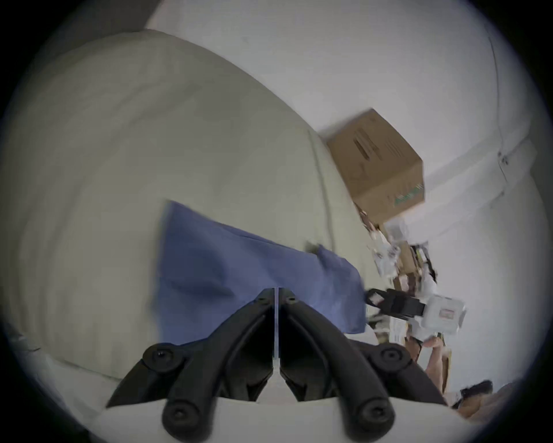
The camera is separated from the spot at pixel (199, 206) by 7.3 inches.
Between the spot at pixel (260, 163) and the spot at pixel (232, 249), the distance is 8.4 inches.
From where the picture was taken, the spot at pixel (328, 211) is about 19.5 inches away.
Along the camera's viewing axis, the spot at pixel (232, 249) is 7.4 inches out.
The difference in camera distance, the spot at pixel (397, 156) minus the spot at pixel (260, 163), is 16.9 inches.
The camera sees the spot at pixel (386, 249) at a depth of 33.0 inches.
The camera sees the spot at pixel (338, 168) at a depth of 41.9 inches.
